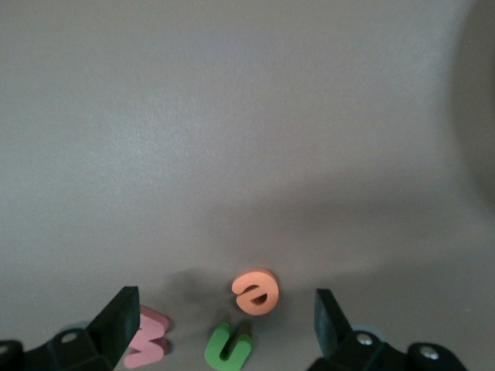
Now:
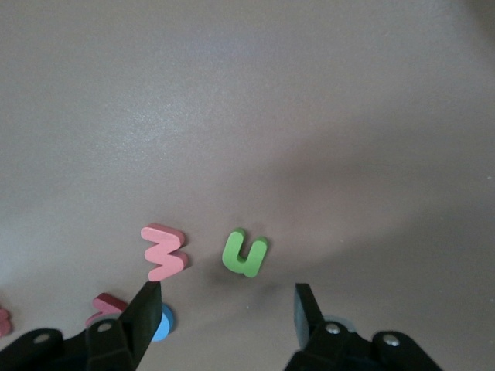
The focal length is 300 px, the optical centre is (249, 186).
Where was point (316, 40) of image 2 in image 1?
[326, 159]
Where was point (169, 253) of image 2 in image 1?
[151, 341]
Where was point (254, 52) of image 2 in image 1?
[267, 159]
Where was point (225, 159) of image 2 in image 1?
[223, 254]
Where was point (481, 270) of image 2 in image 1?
out of view
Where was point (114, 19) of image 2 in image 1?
[137, 103]
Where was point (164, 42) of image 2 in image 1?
[182, 134]
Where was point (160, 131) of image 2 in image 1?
[163, 216]
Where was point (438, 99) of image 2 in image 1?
[429, 231]
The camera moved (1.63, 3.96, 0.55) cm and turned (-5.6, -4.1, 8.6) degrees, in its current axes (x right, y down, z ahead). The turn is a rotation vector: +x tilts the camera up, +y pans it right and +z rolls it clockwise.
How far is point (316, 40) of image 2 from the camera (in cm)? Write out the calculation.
Match in image 1: (326, 159)
Lens distortion: small
Without the rotation = (326, 159) rotated by (5.6, 4.1, -8.6) degrees = (343, 115)
Disparity in y = 115 - 40 = 75 px
Pixels from centre = 115 - 186 = -71 px
Depth = (focal length * move down - pixels from centre * move ahead) / disparity = (300 * 3.96 - (-71) * 0.55) / 75 = (1188 - (-39.05)) / 75 = 1227.05 / 75 = 16.4 cm
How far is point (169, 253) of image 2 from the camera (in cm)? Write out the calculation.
Match in image 1: (151, 341)
Lens distortion: small
Without the rotation = (151, 341) rotated by (5.6, 4.1, -8.6) degrees = (198, 314)
Disparity in y = 314 - 253 = 61 px
Pixels from centre = 314 - 186 = 128 px
Depth = (focal length * move down - pixels from centre * move ahead) / disparity = (300 * 3.96 - 128 * 0.55) / 61 = (1188 - 70.4) / 61 = 1117.6 / 61 = 18.3 cm
